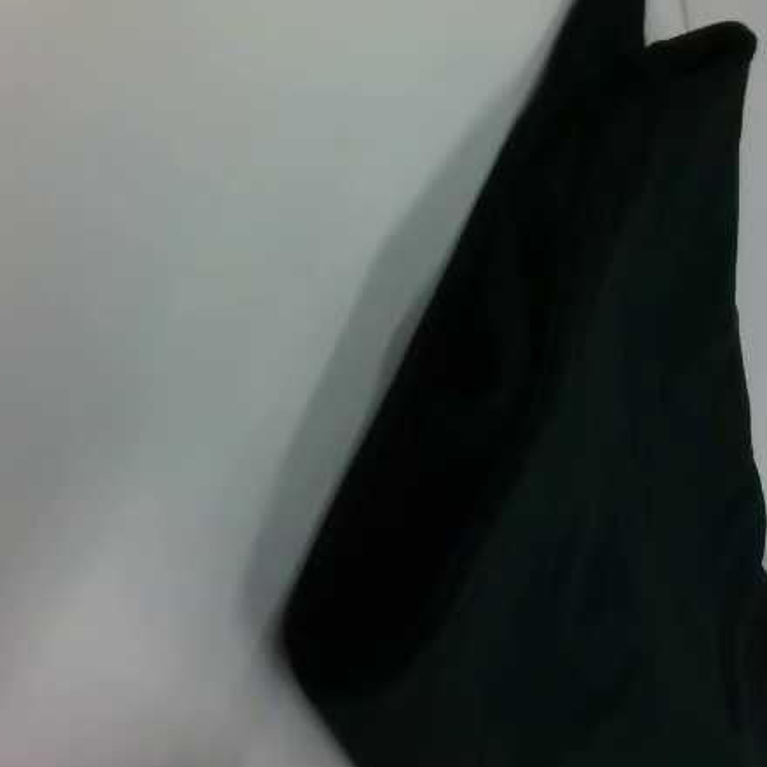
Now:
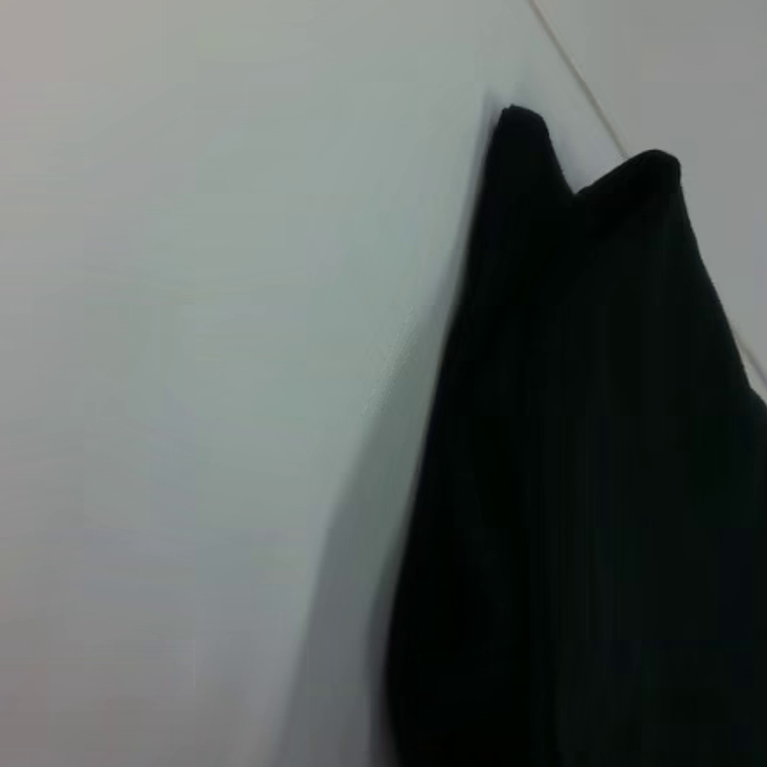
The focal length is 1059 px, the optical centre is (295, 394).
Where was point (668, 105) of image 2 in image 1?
[733, 6]
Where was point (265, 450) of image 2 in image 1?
[349, 154]
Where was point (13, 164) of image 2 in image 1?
out of view
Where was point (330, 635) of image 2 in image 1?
[355, 352]
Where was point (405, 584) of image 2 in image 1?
[423, 336]
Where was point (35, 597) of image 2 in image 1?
[141, 188]
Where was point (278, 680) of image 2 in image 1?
[306, 370]
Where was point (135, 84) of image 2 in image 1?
out of view
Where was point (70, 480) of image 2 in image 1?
[192, 92]
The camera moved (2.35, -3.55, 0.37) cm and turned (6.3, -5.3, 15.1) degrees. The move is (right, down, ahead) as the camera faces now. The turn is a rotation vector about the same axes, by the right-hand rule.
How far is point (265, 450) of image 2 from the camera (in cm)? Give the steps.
Same point in image 1: (349, 154)
Lens distortion: small
With the camera's turn undone = (349, 154) rotated by (-6.3, 5.3, -15.1) degrees = (396, 253)
Disparity in y = 253 − 450 = -197 px
Pixels from centre = 253 − 394 = -141 px
Depth = (focal length × move down − pixels from centre × move ahead) / disparity = (1059 × (-3.55) − (-141) × 0.37) / (-197) = (-3759.45 − (-52.17)) / (-197) = -3707.28 / (-197) = 18.8 cm
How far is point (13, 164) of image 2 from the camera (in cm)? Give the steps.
Same point in image 1: out of view, so can't triangulate
Estimated depth ≈ 15.6 cm
